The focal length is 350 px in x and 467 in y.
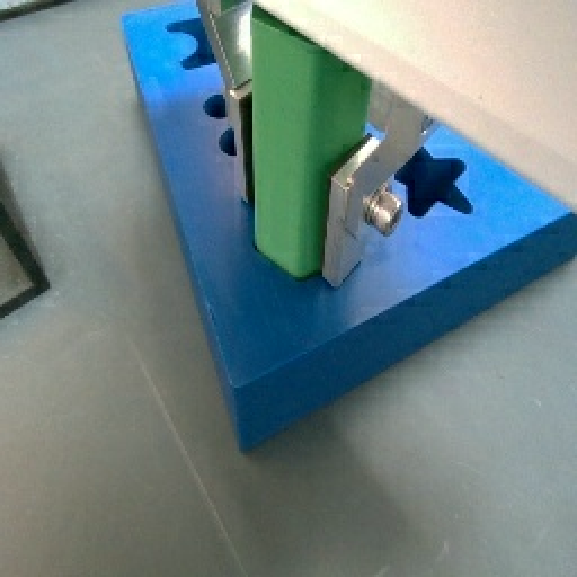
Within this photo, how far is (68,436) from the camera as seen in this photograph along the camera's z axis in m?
0.156

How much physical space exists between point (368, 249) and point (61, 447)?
147mm

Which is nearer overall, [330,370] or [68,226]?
[330,370]

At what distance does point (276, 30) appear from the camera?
88mm

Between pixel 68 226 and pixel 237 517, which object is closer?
pixel 237 517

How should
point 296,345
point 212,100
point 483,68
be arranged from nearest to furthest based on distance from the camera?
point 483,68
point 296,345
point 212,100

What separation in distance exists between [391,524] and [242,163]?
126 millimetres

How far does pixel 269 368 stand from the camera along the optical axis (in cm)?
11.6

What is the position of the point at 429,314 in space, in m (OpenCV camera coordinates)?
(0.066, 0.009, 0.157)

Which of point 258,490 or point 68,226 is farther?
point 68,226

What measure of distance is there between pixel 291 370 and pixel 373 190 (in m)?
0.053

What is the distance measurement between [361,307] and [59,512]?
0.136 meters

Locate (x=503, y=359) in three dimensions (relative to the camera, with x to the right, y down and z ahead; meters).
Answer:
(0.117, 0.028, 0.183)

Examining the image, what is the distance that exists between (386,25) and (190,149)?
0.126 metres

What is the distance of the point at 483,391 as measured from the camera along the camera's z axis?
17.4 centimetres

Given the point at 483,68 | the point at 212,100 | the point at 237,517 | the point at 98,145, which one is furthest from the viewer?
the point at 98,145

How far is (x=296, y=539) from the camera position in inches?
5.54

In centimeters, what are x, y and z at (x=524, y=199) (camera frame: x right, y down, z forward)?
(11.7, -3.2, 16.9)

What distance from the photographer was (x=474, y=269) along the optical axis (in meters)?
0.153

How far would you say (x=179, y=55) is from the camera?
216mm

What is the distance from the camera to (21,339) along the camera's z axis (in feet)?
0.581

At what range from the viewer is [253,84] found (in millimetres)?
101

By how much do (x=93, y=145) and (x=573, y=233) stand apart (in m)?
0.305
